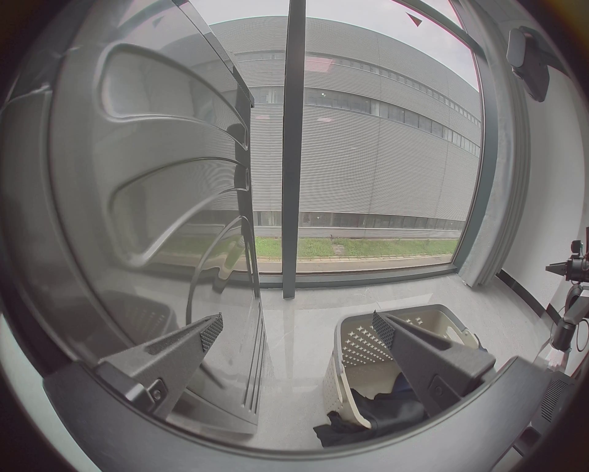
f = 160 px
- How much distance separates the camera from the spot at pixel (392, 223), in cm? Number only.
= 87.4
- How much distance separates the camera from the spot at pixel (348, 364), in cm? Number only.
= 45.9
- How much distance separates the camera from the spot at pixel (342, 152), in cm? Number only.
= 70.1
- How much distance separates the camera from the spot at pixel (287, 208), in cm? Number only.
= 64.4
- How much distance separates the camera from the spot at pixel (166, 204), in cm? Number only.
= 9.5
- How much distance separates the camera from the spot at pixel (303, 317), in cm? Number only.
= 73.5
